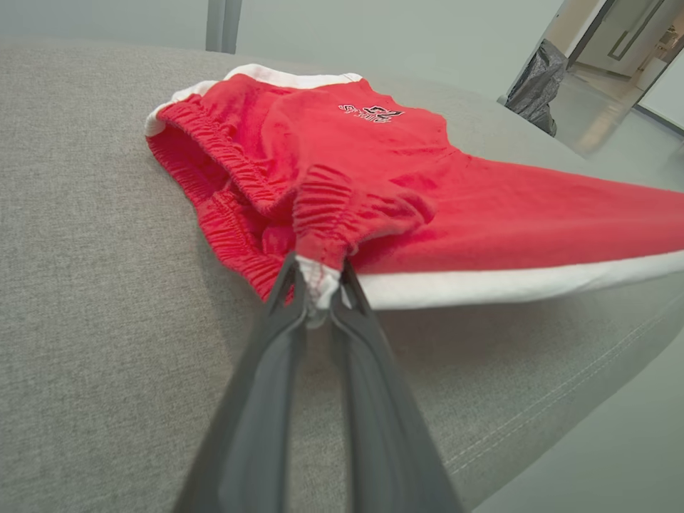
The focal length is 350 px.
> Which is closer to where the photo was taken from, the surface at (x=640, y=361) or the elastic waistband near (x=218, y=143)? Reply in plain English.
The elastic waistband near (x=218, y=143) is nearer the lens.
> Give the 3D distance separating the surface at (x=308, y=35) and the elastic waistband near (x=218, y=143). (in meters) Reply in plain English.
That's roughly 0.678 m.
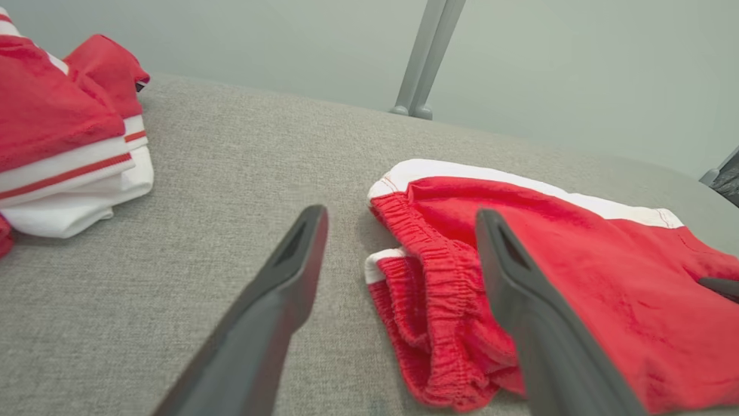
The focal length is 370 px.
> Which is closer to where the photo was taken from, the surface at (x=292, y=250) or the metal post near (x=435, y=23)? Reply in plain English.
The surface at (x=292, y=250) is nearer the lens.
> Give the 3D distance separating the metal post near (x=435, y=23) and the surface at (x=458, y=113). (in meters) Reply in plain English.
That's roughly 0.190 m.
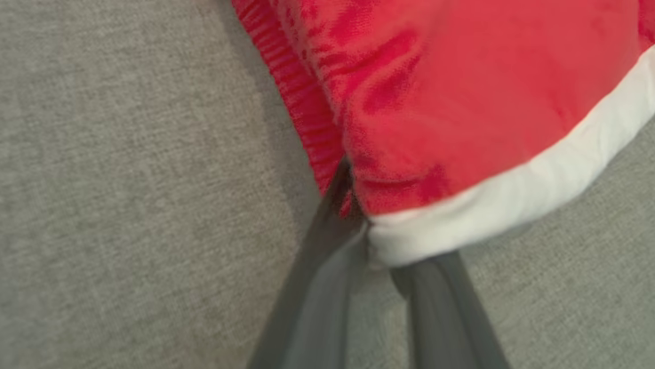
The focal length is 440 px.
> Which is closer to where the photo was taken from, the surface at (x=625, y=8) or the garment near (x=484, y=59)? Reply in plain English.
The garment near (x=484, y=59) is nearer the lens.
> Give the 3D distance separating the garment near (x=484, y=59) and the surface at (x=49, y=233). (in meters) Reply in plain English.
That's roughly 0.134 m.
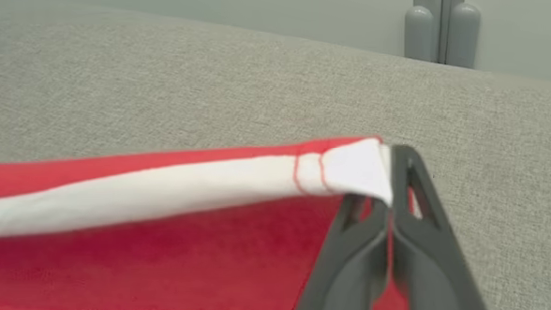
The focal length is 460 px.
> Which is closer to where the photo was taken from, the surface at (x=185, y=51) or the surface at (x=522, y=228)? Reply in plain English.
The surface at (x=522, y=228) is nearer the lens.
> Give the 3D distance separating the surface at (x=407, y=111) and the surface at (x=480, y=11). (in meters) Reply in plain English.
That's roughly 0.353 m.
